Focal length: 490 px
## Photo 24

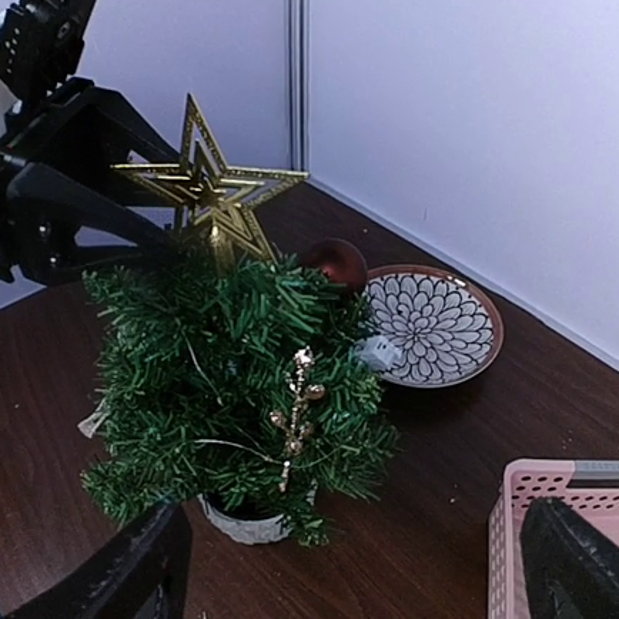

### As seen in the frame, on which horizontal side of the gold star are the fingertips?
Right.

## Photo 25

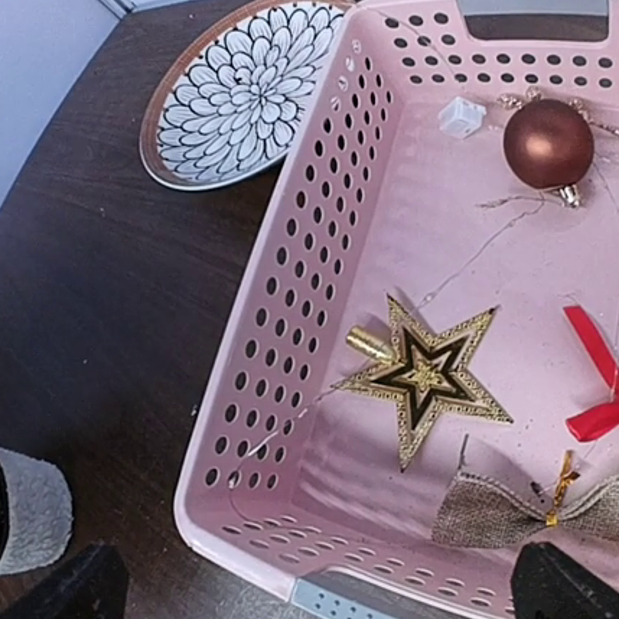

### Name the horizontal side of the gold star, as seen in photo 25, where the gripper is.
Left.

